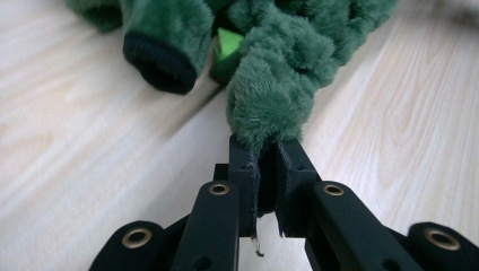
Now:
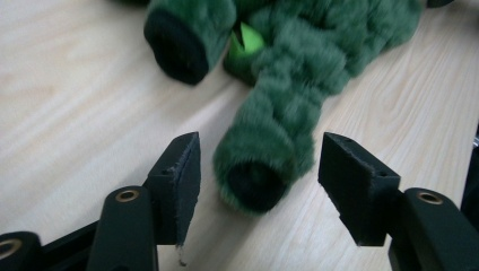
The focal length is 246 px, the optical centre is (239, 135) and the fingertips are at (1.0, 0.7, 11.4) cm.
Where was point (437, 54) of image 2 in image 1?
[444, 66]
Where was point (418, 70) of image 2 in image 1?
[427, 85]
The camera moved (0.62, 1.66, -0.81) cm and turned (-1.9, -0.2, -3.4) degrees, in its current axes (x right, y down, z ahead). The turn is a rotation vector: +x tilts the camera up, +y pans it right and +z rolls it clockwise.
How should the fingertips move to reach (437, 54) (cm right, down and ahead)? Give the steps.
In image 1: (444, 66)
Lens distortion: small
With the camera's turn undone = (444, 66) rotated by (1.9, 0.2, 3.4) degrees = (451, 69)
Shift in y = 69 − 54 = 15 px
Pixels from centre = 69 − 135 = -66 px
Depth = (focal length × move down − pixels from centre × move ahead) / shift = (246 × 1.66 − (-66) × (-0.81)) / 15 = (408.36 − 53.46) / 15 = 354.9 / 15 = 23.7 cm
Right of the camera ≈ 19.3 cm
Down from the camera ≈ -7.9 cm
Offset = (right, down, depth) − fingertips = (19.3, -7.9, 23.7) − (1.0, 0.7, 11.4) = (18.3, -8.6, 12.3) cm
Would the fingertips close on that exact spot? no
